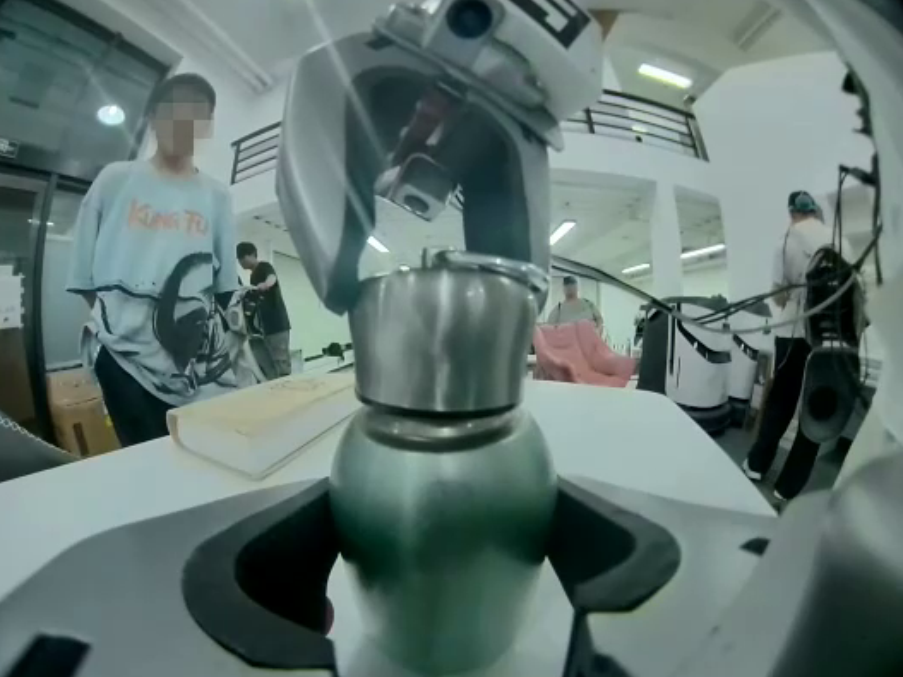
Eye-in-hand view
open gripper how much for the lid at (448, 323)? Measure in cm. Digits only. 5.3
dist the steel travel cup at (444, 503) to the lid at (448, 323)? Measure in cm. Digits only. 4.8
